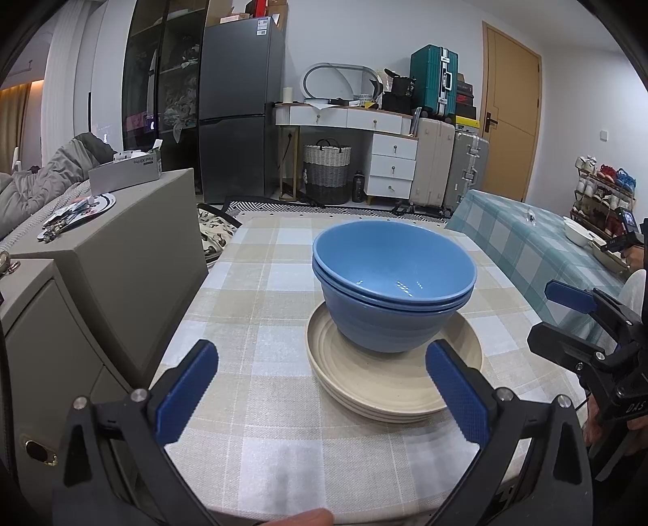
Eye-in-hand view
Q1. Depth estimate for the surface at (235, 183), please.
A1. 168.2 centimeters

Q2. Is the camera more than 60 centimeters away from the surface at (478, 324)? Return a boolean.
A2. False

Q3. Which is the closer of the two, the surface at (478, 175) or the surface at (343, 293)?
A3. The surface at (343, 293)

Q4. Estimate the camera's range to the surface at (368, 327).
A4. 20.4 centimeters

Q5. From the camera, how far is the surface at (356, 480)?
A5. 15.4 centimeters

Q6. how far apart the surface at (368, 327) and the surface at (478, 324)
A6. 23.5 centimeters

Q7. What's the camera depth reading for the surface at (146, 358)?
A7. 35.3 centimeters

